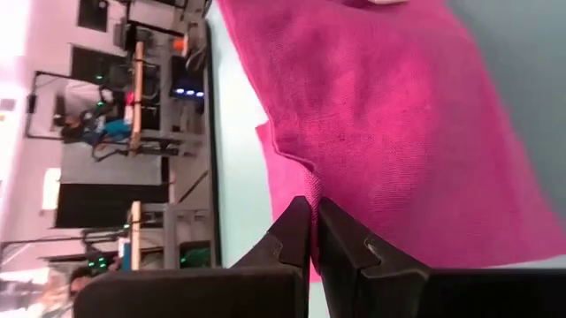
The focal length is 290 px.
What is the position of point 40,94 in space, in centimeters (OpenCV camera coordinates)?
(-321.5, -88.5, 371.1)

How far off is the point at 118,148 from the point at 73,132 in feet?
1.855

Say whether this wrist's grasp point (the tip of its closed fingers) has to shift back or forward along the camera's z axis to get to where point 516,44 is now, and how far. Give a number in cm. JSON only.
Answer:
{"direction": "forward", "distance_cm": 5.7}

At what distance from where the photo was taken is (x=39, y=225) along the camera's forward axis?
345.8cm

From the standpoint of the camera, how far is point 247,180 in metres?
0.496

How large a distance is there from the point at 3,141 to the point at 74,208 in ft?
3.843

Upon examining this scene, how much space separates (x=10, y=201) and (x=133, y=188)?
131.8cm

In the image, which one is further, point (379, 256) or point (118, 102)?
point (118, 102)

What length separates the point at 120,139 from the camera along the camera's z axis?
394.8 cm

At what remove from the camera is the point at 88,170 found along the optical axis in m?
3.842

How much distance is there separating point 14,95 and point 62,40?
93.6 centimetres

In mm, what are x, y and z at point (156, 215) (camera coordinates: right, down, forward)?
(-1481, 608, 3284)

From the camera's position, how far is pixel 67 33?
382.6 centimetres

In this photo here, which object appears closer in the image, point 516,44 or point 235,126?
point 516,44

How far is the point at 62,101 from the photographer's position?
378.8cm

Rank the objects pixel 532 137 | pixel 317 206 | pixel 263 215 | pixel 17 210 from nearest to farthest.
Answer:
1. pixel 317 206
2. pixel 532 137
3. pixel 263 215
4. pixel 17 210

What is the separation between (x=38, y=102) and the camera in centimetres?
369.6

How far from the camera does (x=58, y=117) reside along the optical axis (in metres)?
3.764

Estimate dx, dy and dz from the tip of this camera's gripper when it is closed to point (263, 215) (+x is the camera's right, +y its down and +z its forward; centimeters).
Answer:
(-4.3, 6.1, 32.1)

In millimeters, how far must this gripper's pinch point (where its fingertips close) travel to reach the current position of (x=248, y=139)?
395

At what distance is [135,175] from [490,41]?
451.3cm

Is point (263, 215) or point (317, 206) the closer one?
point (317, 206)

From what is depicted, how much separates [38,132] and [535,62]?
486.8cm

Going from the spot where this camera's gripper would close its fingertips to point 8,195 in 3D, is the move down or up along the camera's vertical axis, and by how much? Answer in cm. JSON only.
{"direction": "down", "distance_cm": 38.0}

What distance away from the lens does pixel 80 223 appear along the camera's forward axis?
360.4cm

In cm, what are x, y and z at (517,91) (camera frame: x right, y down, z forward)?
(13.4, -4.1, 16.3)

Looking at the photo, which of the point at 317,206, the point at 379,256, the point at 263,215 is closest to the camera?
the point at 379,256
